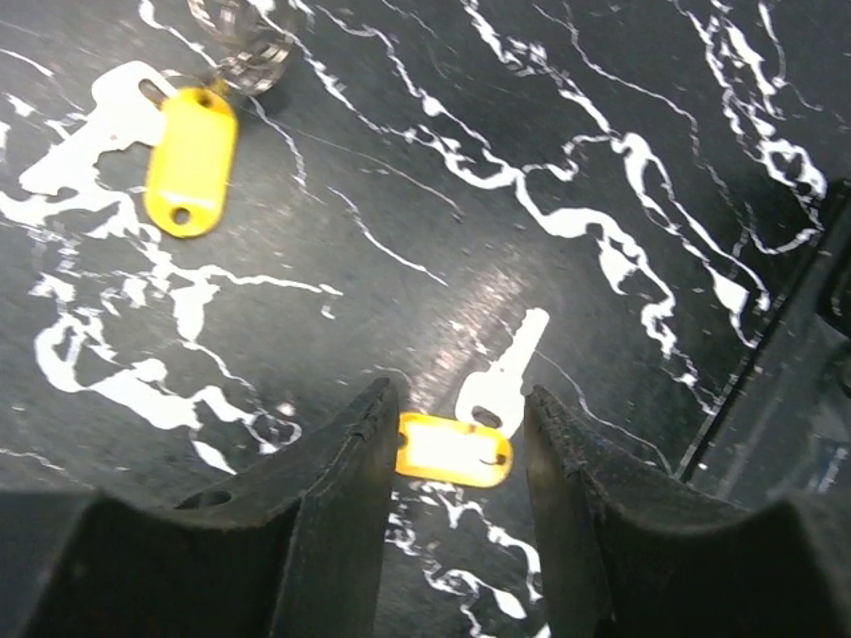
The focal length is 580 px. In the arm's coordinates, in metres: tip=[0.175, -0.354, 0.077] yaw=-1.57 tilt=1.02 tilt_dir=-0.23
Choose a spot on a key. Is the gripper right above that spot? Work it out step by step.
Key: pixel (126, 118)
Spot straight below the gripper: (400, 390)
Gap right in the picture ≈ -0.092 m
Gap up in the picture ≈ 0.086 m
Picture right, in the arm's axes = (cos(yaw), sin(yaw)) = (cos(-1.57), sin(-1.57)) = (0.001, -1.000)
Picture up, in the arm's axes = (-sin(yaw), cos(yaw)) = (1.000, 0.001)
Move = gap right * picture right + gap up * picture up = -0.092 * (0.001, -1.000) + 0.086 * (1.000, 0.001) = (0.086, 0.092) m
New position = tip + move = (0.175, -0.354) + (0.086, 0.092) = (0.261, -0.262) m
Distance to move = sqrt(0.086^2 + 0.092^2) = 0.126 m
Lined up (within 0.02 m)? 0.126 >= 0.02, so no
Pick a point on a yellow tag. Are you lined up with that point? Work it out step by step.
Yellow tag: pixel (193, 153)
Spot straight below the gripper: (400, 390)
Gap right in the picture ≈ -0.071 m
Gap up in the picture ≈ 0.075 m
Picture right, in the arm's axes = (cos(yaw), sin(yaw)) = (cos(-1.57), sin(-1.57)) = (0.001, -1.000)
Picture up, in the arm's axes = (-sin(yaw), cos(yaw)) = (1.000, 0.001)
Move = gap right * picture right + gap up * picture up = -0.071 * (0.001, -1.000) + 0.075 * (1.000, 0.001) = (0.075, 0.071) m
New position = tip + move = (0.175, -0.354) + (0.075, 0.071) = (0.250, -0.283) m
Distance to move = sqrt(0.075^2 + 0.071^2) = 0.103 m
Lined up (within 0.02 m)? 0.103 >= 0.02, so no
